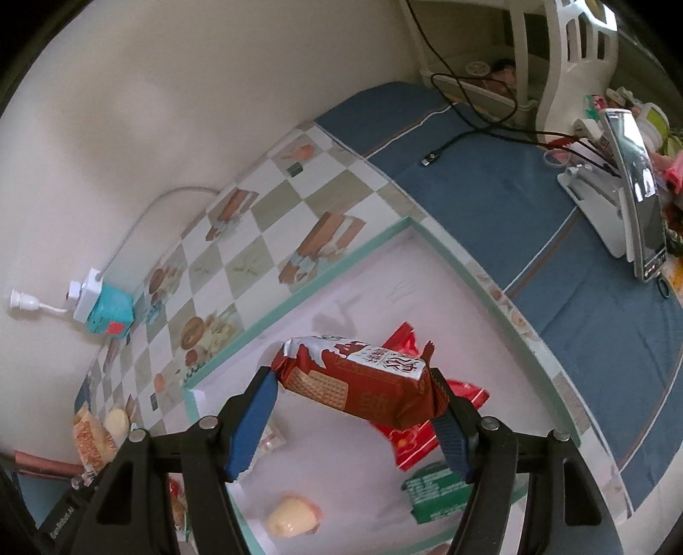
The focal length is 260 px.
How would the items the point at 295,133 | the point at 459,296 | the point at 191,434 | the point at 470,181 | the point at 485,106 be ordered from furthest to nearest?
the point at 295,133 → the point at 485,106 → the point at 470,181 → the point at 459,296 → the point at 191,434

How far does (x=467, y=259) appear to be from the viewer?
20.3 centimetres

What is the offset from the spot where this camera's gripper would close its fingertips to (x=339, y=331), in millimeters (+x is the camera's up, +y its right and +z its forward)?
(11, -7, 91)

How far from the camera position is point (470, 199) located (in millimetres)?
219

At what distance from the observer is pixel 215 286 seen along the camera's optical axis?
0.979ft

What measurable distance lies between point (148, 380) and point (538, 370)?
466 millimetres

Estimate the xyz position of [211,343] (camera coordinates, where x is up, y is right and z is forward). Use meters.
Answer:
(-0.048, -0.154, 0.271)

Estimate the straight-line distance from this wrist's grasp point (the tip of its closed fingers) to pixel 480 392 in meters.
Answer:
0.086

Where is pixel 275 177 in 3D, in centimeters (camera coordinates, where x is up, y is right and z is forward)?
(17.1, -9.9, 32.6)

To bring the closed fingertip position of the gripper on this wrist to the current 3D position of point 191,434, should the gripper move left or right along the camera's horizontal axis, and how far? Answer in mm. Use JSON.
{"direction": "left", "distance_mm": 48}

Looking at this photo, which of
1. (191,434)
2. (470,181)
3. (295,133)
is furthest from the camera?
(295,133)

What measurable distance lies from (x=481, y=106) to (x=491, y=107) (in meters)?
0.014

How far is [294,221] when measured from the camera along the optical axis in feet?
0.927

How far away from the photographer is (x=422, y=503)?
0.425 ft

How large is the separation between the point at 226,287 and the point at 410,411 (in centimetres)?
26.7

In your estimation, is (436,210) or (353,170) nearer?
(436,210)

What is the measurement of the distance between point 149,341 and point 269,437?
286mm

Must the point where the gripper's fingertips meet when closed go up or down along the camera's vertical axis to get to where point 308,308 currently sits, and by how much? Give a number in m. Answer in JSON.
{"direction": "up", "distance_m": 0.030}

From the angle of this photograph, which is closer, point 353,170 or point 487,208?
point 487,208

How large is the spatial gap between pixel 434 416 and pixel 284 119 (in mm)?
438

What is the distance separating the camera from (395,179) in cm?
25.5

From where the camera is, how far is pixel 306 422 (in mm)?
203

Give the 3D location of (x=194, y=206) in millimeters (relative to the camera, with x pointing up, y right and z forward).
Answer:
(159, -254, 366)

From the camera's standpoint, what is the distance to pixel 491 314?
17.0 cm

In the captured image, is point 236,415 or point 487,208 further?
point 487,208

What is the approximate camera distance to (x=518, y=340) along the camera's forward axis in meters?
0.151

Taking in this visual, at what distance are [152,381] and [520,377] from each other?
442 mm
